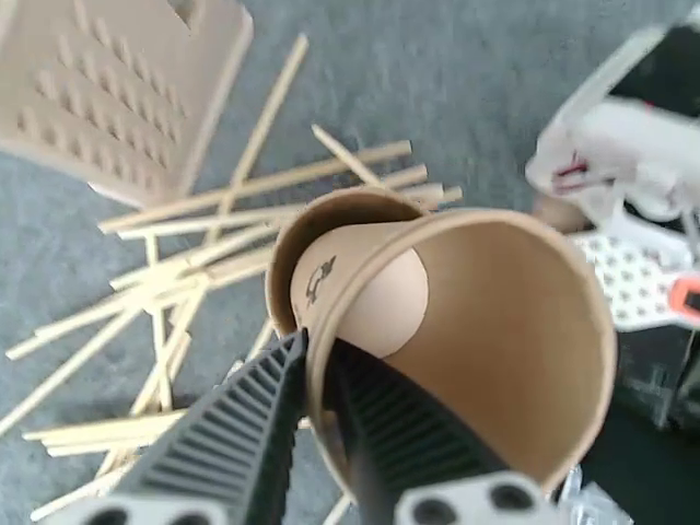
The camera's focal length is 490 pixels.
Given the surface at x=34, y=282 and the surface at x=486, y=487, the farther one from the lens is the surface at x=34, y=282.
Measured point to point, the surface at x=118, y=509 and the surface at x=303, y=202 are 23 centimeters apart.
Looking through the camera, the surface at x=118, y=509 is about 7 centimeters away.
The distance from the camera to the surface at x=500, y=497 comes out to 8 centimeters.
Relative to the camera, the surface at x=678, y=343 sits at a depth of 25 centimeters.
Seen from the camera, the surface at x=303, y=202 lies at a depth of 30 centimeters.
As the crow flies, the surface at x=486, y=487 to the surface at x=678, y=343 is 23 centimeters.
